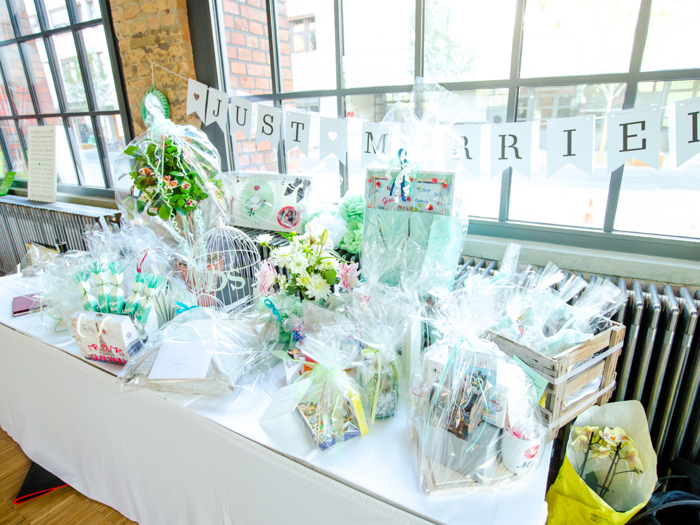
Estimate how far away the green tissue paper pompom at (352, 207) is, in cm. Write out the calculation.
Edge pixels: (350, 192), (350, 222)
Actual size ≈ 11.8 cm
Size in the image = 222 - 192 = 30 px
Focal length ≈ 380 px
Depth = focal length * actual size / size in the image = 380 * 11.8 / 30 = 149.5 cm
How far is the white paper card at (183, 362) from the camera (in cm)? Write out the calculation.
Edge pixels: (154, 361), (210, 361)
Actual size ≈ 15.1 cm
Size in the image = 210 - 154 = 56 px
Depth = focal length * actual size / size in the image = 380 * 15.1 / 56 = 102.5 cm
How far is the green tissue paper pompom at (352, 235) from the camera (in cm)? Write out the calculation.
Edge pixels: (352, 222), (352, 253)
Actual size ≈ 12.2 cm
Size in the image = 253 - 222 = 31 px
Depth = focal length * actual size / size in the image = 380 * 12.2 / 31 = 149.5 cm
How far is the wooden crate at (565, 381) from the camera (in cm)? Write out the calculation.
Edge pixels: (489, 338), (624, 338)
Actual size ≈ 32.3 cm
Size in the image = 624 - 489 = 135 px
Depth = focal length * actual size / size in the image = 380 * 32.3 / 135 = 90.9 cm
